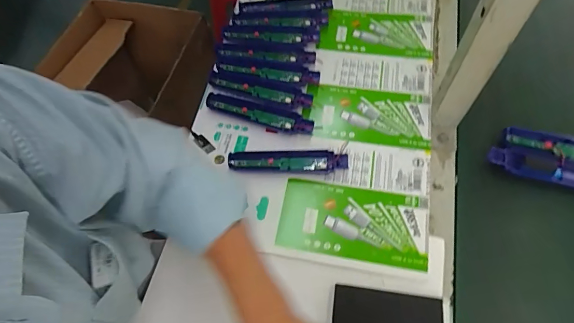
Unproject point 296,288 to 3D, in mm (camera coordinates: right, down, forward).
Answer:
(13, 163, 468)

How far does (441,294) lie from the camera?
0.452 meters

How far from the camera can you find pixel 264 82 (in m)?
0.596

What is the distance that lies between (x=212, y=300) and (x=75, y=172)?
0.919 feet

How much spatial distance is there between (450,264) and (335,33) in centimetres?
42.1

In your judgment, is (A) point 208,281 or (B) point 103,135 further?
(A) point 208,281

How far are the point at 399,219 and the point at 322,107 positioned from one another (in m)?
0.210

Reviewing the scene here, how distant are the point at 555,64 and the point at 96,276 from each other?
36.20 inches

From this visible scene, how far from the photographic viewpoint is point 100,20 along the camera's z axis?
3.756ft

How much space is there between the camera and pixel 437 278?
462 mm

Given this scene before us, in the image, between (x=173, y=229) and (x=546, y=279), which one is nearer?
(x=173, y=229)

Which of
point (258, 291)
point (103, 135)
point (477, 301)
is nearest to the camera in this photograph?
point (103, 135)

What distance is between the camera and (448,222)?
20.23 inches

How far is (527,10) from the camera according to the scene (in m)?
0.372

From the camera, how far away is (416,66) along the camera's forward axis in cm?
61.4

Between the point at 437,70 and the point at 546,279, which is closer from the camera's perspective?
the point at 437,70

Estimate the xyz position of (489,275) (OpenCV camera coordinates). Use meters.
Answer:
(0.458, 0.257, 0.825)

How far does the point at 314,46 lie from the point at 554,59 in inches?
21.30

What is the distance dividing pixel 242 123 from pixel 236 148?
4.3 cm

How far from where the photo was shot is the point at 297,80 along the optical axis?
59.5cm

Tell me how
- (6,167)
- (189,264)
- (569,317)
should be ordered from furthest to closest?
(569,317), (189,264), (6,167)

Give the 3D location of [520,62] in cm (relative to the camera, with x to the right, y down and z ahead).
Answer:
(51.6, -21.8, 80.6)

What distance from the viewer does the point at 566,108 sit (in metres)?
0.775
